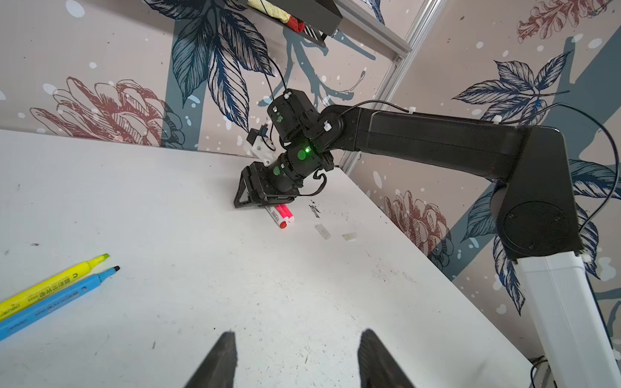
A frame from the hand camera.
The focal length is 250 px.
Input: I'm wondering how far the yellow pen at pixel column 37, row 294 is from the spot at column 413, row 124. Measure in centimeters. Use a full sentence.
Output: The spot at column 413, row 124 and the yellow pen at pixel column 37, row 294 sit about 45.9cm from each other.
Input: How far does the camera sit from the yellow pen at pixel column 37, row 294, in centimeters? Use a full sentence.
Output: Along the camera's viewing axis, the yellow pen at pixel column 37, row 294 is 24.5cm out.
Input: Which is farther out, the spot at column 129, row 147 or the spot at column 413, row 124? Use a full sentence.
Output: Between the spot at column 129, row 147 and the spot at column 413, row 124, the greater distance from the camera belongs to the spot at column 129, row 147.
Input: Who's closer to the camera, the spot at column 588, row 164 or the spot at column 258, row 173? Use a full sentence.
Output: Of the two, the spot at column 588, row 164 and the spot at column 258, row 173, the one nearest the camera is the spot at column 258, row 173.
